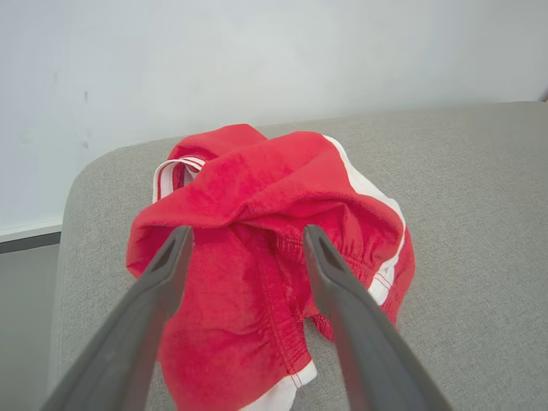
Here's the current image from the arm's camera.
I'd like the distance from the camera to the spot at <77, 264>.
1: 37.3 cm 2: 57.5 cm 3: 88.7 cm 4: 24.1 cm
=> 4
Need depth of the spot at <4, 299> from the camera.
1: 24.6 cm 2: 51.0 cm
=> 2
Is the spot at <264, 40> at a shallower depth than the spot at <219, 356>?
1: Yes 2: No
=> 2
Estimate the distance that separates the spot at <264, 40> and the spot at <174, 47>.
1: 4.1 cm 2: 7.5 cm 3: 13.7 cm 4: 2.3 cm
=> 3
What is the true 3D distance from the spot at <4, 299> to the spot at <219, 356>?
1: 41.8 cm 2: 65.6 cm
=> 2
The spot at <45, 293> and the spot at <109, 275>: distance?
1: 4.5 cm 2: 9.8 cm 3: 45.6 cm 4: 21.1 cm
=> 3
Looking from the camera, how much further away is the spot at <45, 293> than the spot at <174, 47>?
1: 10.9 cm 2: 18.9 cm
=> 1
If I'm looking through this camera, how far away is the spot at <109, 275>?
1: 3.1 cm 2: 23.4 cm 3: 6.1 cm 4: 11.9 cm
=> 2
